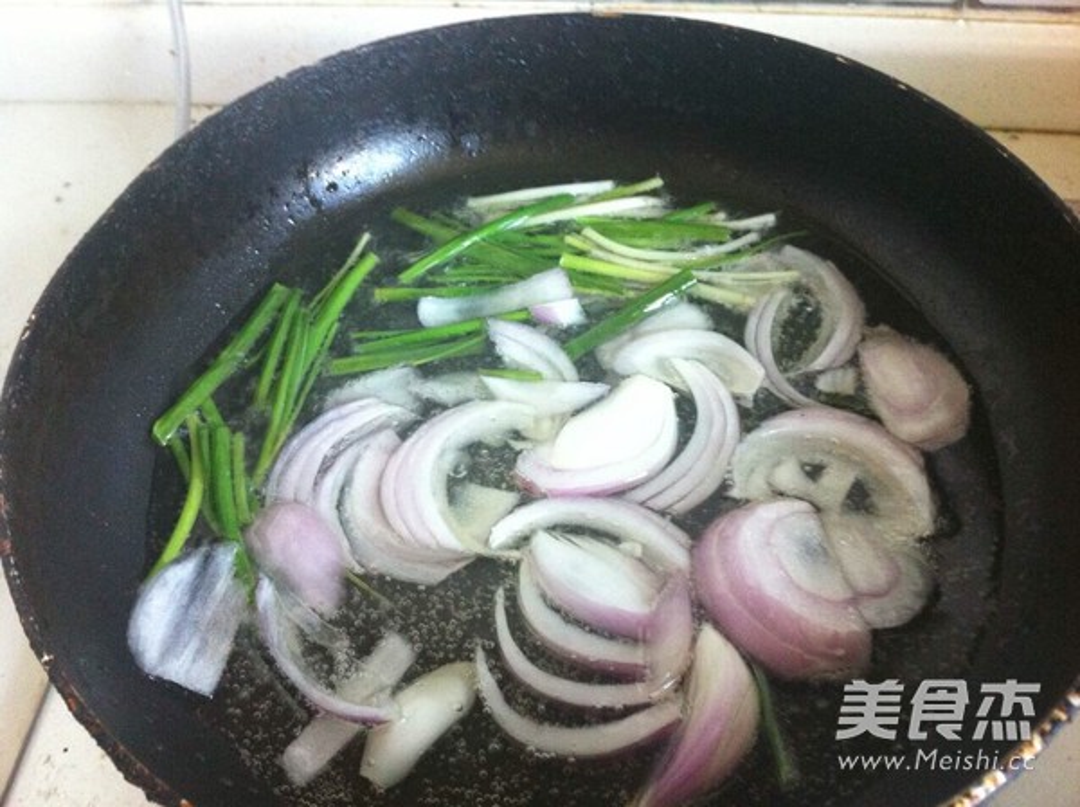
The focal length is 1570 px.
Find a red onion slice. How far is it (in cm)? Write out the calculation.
Position in the image: (578, 734)
Opposite edges: (488, 710), (666, 732)
Size in the image = √((666 - 488)² + (732 - 710)²) = 179 px
Real size ≈ 4.4 cm
Depth = focal length · real size / size in the image = 1570 · 4.4 / 179 = 38.6 cm
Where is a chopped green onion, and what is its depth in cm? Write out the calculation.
Position in the image: (481, 236)
Opposite edges: (398, 278), (569, 195)
Size in the image = √((569 - 398)² + (278 - 195)²) = 190 px
Real size ≈ 5.8 cm
Depth = focal length · real size / size in the image = 1570 · 5.8 / 190 = 47.9 cm
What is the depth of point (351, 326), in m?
0.468
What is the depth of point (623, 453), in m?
0.430
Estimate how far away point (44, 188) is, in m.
0.533
